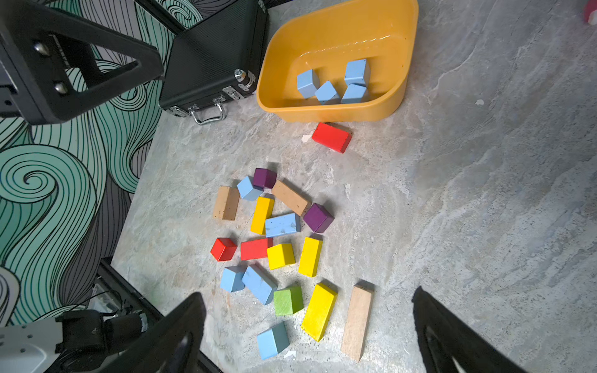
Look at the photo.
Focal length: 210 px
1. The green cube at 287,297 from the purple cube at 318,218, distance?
114 mm
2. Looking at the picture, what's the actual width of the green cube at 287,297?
41 mm
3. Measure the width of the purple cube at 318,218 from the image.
37 mm
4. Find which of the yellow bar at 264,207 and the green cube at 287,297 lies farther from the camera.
the yellow bar
